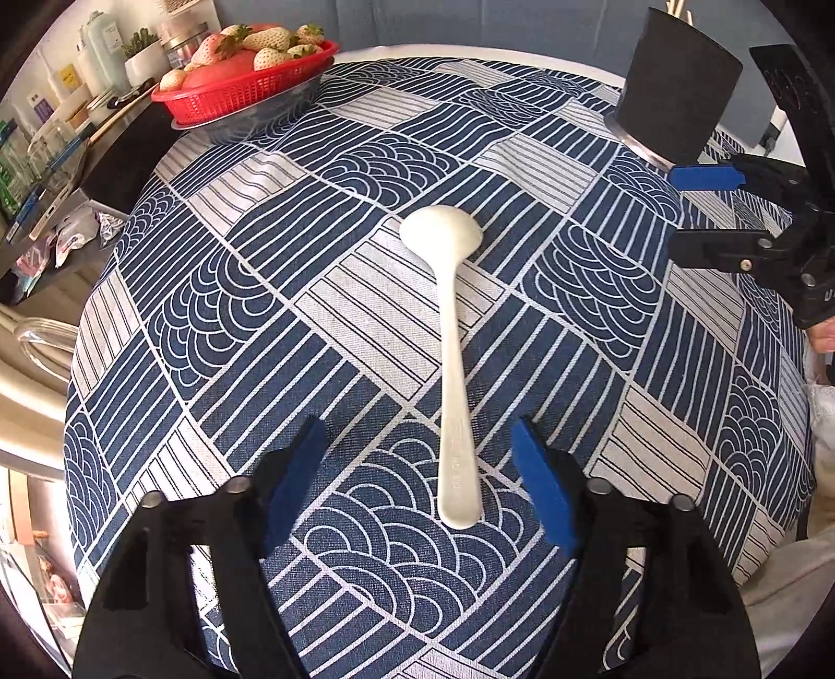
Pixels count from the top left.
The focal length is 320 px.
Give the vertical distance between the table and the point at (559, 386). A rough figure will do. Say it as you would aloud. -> zero centimetres
